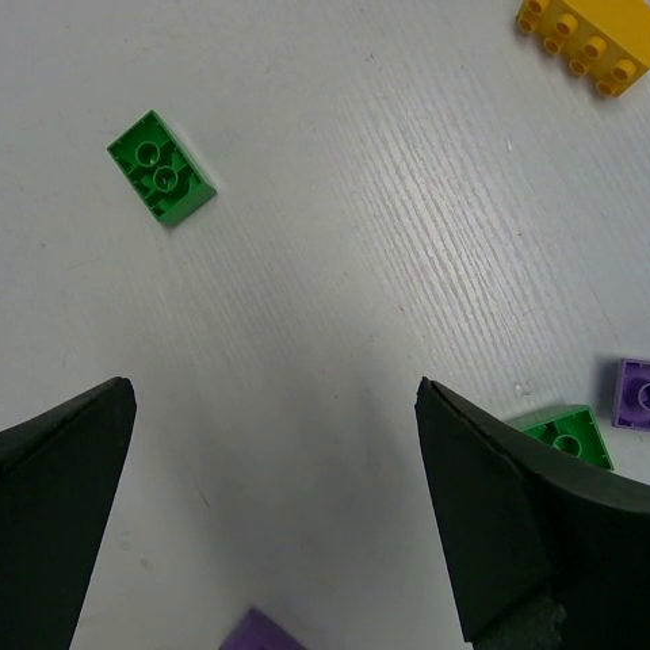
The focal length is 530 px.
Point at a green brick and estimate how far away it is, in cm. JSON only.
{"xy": [150, 156], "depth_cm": 27.6}
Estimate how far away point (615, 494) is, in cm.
7.3
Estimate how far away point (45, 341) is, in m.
0.303
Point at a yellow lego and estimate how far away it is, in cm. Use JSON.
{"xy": [611, 39], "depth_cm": 22.3}
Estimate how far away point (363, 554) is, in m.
0.279
